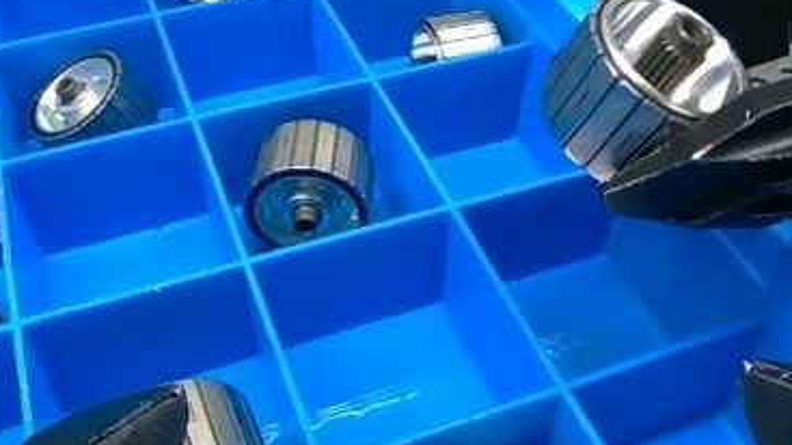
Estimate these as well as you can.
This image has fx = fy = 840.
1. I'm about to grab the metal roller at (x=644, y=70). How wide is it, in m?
About 0.032 meters
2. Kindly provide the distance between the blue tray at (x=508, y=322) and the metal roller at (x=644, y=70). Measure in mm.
About 63 millimeters
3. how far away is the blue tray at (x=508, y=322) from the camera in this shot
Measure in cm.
About 18.3 centimeters
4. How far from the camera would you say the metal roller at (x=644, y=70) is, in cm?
About 14.2 centimeters
